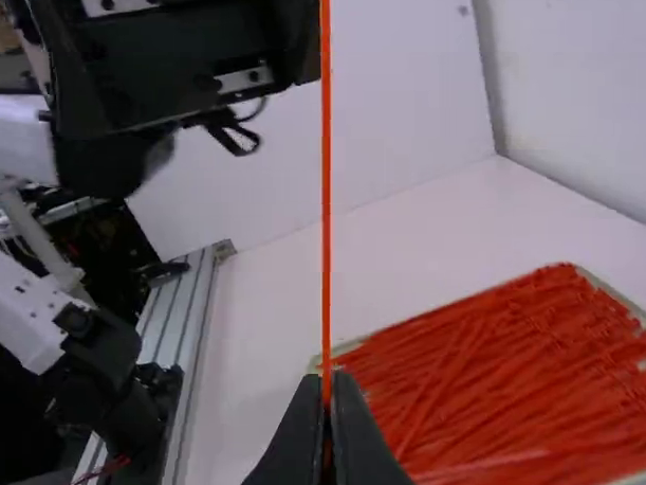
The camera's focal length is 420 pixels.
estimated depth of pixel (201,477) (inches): 17.7
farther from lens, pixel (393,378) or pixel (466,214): pixel (466,214)
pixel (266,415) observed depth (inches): 19.4
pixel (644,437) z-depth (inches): 12.9
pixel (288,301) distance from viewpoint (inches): 26.9
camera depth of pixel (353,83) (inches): 31.5
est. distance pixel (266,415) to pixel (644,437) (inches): 14.5
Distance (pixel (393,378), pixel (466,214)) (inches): 14.8
